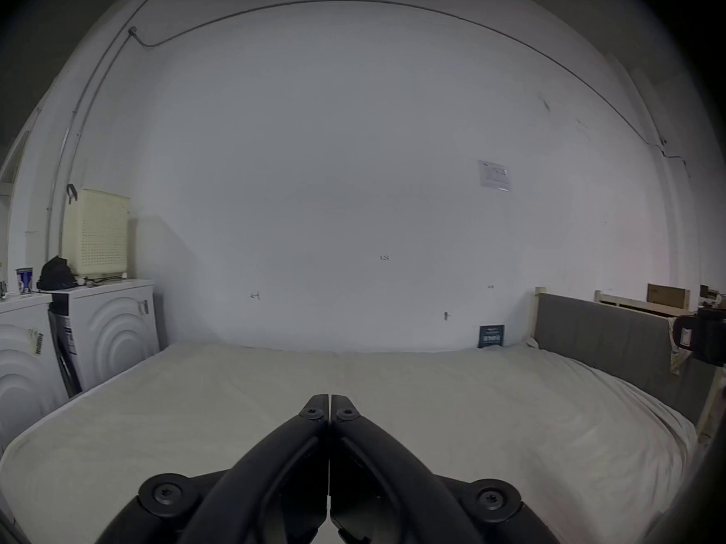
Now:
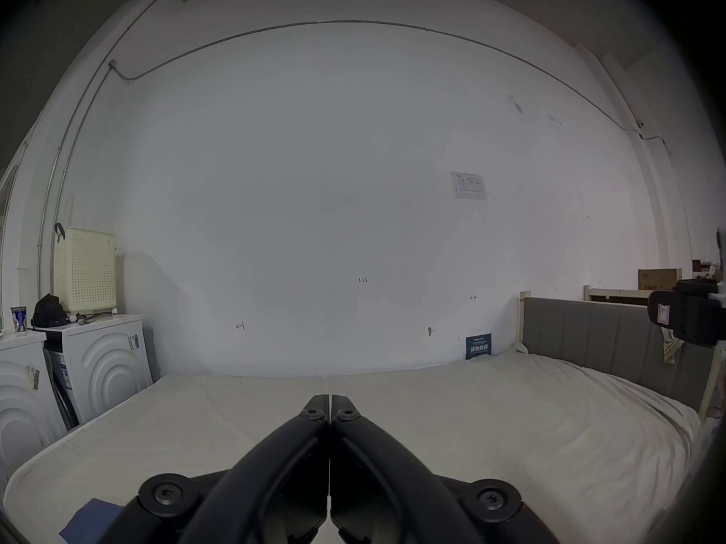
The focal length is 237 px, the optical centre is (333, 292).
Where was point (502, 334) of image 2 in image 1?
[515, 326]
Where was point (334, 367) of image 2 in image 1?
[347, 344]
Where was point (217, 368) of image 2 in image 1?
[227, 337]
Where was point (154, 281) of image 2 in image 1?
[168, 246]
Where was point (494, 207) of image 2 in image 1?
[518, 200]
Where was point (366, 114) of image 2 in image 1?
[397, 93]
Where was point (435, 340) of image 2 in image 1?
[449, 325]
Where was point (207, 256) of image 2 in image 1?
[225, 223]
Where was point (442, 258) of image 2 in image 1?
[464, 244]
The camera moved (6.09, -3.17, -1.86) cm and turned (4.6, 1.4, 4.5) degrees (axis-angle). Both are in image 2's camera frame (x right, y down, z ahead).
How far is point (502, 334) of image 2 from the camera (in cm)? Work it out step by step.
Same point in image 1: (515, 326)
Lens distortion: too large to triangulate
Estimated depth ≈ 114.8 cm
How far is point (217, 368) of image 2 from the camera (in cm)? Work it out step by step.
Same point in image 1: (227, 337)
Lens distortion: too large to triangulate
Estimated depth ≈ 116.9 cm
